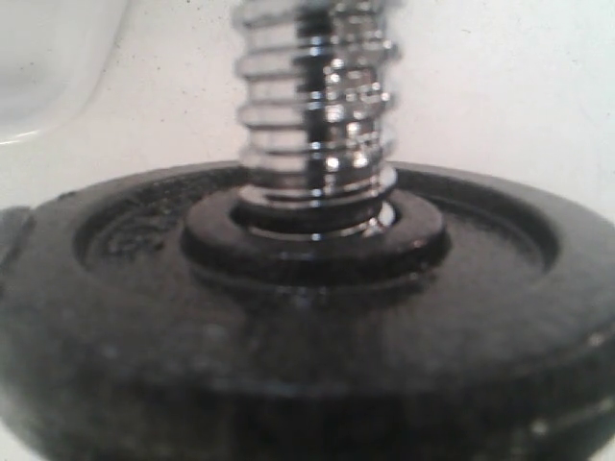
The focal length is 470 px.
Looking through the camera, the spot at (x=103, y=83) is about 0.156 meters away.
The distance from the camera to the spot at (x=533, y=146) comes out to 0.188 meters.
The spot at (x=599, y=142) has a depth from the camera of 0.194 meters.
